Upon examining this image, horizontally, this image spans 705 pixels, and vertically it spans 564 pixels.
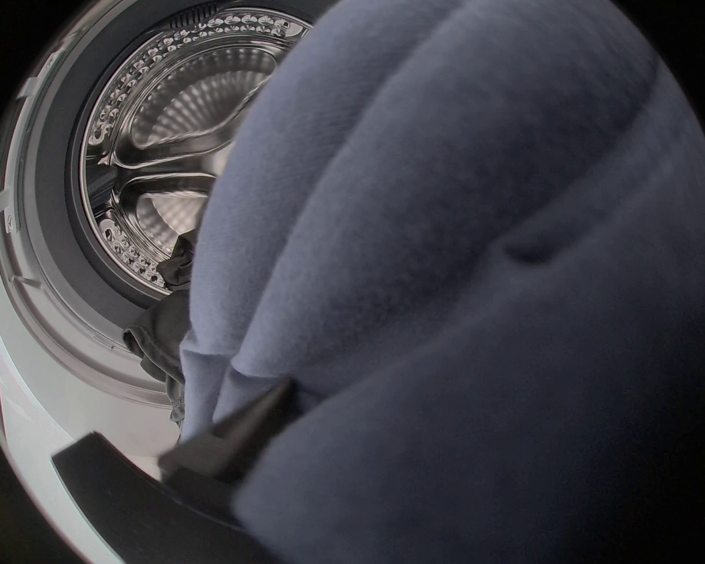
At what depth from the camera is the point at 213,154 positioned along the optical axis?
0.788 ft

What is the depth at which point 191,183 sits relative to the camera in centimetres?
25.1

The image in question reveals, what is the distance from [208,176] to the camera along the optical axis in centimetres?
25.9

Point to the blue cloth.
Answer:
(455, 278)
